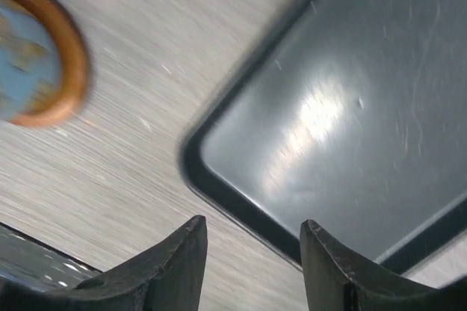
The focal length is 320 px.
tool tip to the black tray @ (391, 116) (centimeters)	17.4
